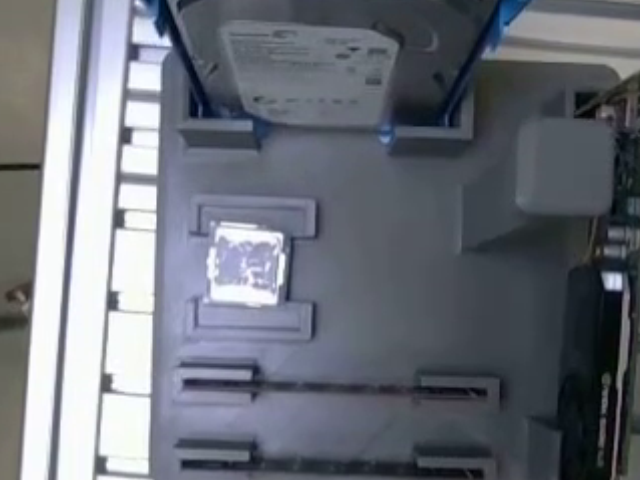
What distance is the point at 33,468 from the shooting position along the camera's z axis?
0.370 metres

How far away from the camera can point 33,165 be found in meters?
1.178

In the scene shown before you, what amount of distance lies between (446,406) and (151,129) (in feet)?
0.627

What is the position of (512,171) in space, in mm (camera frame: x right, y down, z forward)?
(60, -21, 249)

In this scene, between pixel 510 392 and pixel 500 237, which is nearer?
pixel 500 237

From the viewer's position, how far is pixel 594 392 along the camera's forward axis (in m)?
0.297

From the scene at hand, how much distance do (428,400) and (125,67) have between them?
0.213 meters

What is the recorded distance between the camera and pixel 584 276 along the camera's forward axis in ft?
1.047

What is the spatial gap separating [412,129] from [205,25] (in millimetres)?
112

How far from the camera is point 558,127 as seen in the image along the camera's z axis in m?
0.239

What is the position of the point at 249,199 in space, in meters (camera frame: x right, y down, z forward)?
(-0.032, -0.018, 0.365)

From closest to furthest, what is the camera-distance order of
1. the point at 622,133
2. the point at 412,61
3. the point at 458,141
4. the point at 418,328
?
the point at 412,61
the point at 622,133
the point at 458,141
the point at 418,328

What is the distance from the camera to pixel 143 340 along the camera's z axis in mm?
375

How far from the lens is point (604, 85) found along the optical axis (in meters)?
0.381

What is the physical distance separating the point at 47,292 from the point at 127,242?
45 mm

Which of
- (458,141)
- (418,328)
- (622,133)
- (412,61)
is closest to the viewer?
(412,61)

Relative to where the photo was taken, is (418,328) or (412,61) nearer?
(412,61)

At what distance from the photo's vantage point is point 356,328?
0.368 m

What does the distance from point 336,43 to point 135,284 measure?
6.51 inches

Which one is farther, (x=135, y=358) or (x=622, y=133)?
(x=135, y=358)

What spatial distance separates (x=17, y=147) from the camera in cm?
117.8

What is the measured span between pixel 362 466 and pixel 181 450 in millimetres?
84

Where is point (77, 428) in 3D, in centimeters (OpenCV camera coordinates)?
(-11.6, 9.0, 37.2)
